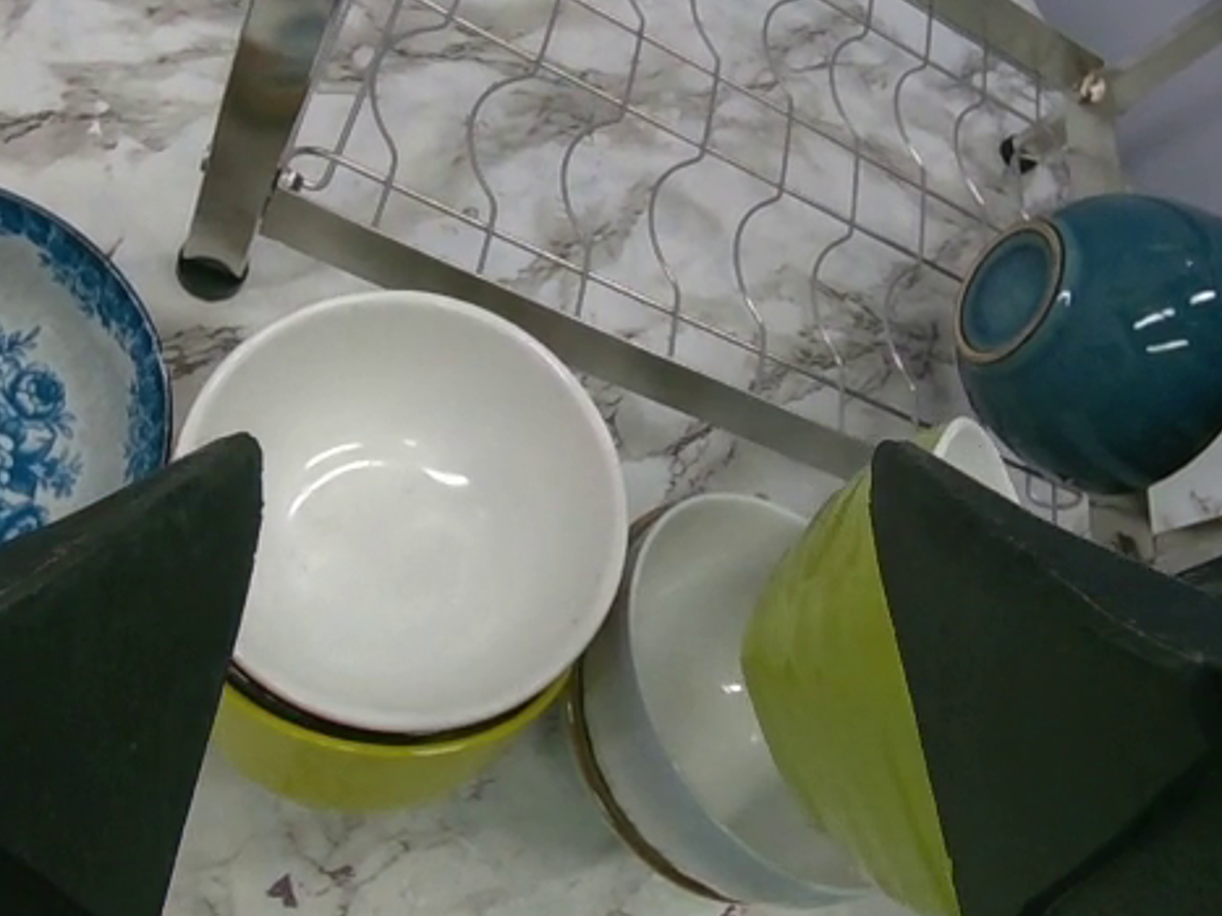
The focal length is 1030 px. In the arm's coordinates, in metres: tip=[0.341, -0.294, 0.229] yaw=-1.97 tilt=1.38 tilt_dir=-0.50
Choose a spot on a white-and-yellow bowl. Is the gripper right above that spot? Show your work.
White-and-yellow bowl: at (406, 506)
Where the gripper would land: (314, 645)
Gap right in the picture ≈ 0.025 m
Gap up in the picture ≈ 0.044 m
Picture right, in the arm's axes = (cos(yaw), sin(yaw)) = (cos(-1.97), sin(-1.97)) = (-0.389, -0.921)
Picture up, in the arm's axes = (-sin(yaw), cos(yaw)) = (0.921, -0.389)
Move = gap right × picture right + gap up × picture up = 0.025 × (-0.389, -0.921) + 0.044 × (0.921, -0.389) = (0.031, -0.040) m
Target = tip + move = (0.341, -0.294) + (0.031, -0.040) = (0.372, -0.334) m
Length of the move = √(0.031² + (-0.040)²) = 0.051 m
Lined up (within 0.02 m)? 0.051 ≥ 0.02, so no
